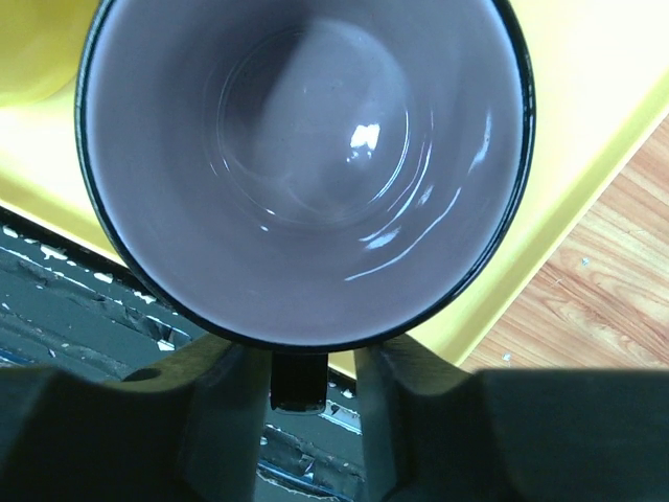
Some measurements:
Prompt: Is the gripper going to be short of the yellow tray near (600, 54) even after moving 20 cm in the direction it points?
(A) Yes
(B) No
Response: (B) No

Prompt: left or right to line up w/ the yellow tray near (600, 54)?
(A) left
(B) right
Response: (B) right

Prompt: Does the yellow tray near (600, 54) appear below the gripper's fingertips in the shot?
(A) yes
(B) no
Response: (B) no

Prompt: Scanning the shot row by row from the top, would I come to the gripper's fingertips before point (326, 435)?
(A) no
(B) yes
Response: (B) yes

